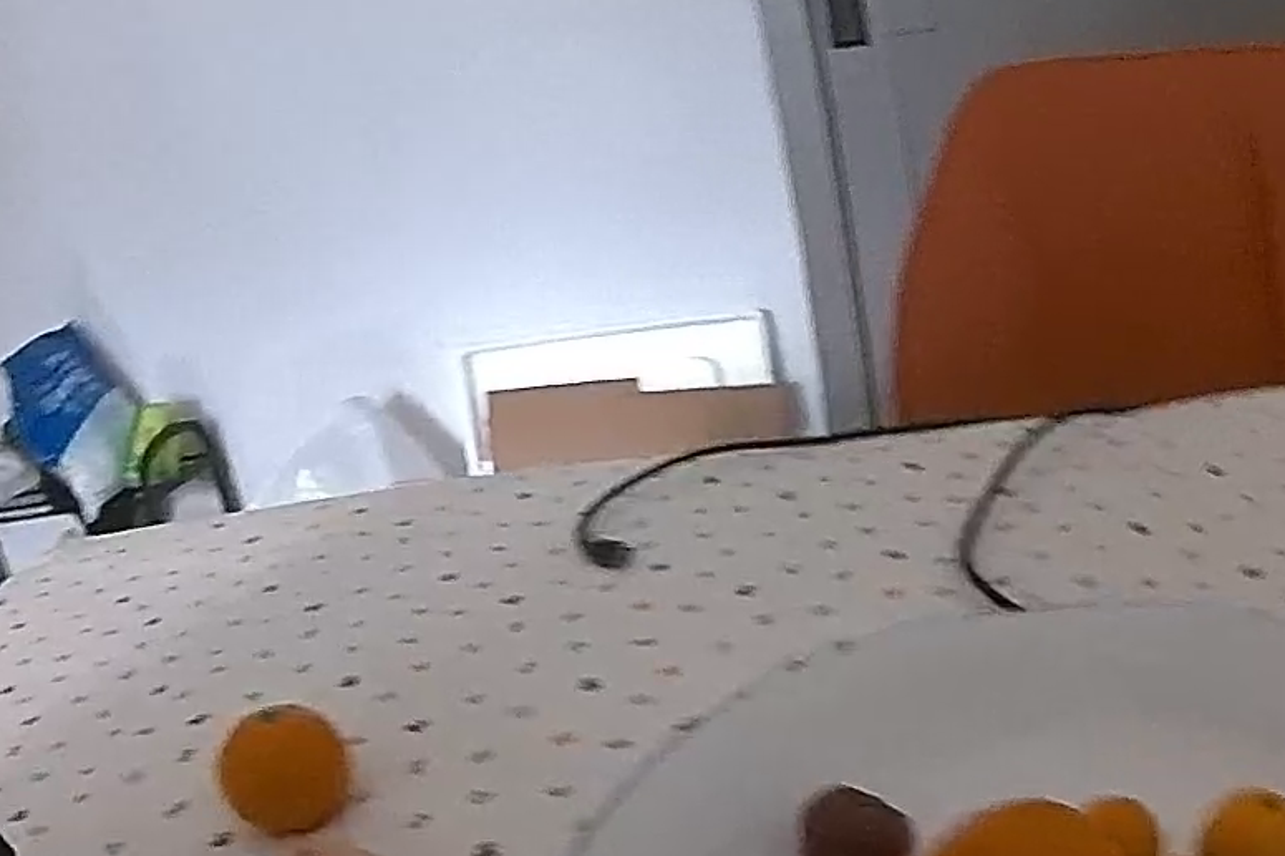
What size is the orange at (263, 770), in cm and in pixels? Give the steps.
Real span: about 4.0 cm
Opposite edges: (216, 770), (350, 770)
Span in the image = 350 - 216 = 134 px
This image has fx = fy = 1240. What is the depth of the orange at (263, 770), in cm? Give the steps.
Distance = focal length * real span / span in the image = 1240 * 4.0 / 134 = 37.0 cm
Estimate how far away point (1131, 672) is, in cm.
27.9
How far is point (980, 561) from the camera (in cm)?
41.0
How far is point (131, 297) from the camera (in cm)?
199.2
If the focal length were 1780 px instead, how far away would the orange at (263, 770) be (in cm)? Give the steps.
Distance = focal length * real span / span in the image = 1780 * 4.0 / 134 = 53.1 cm
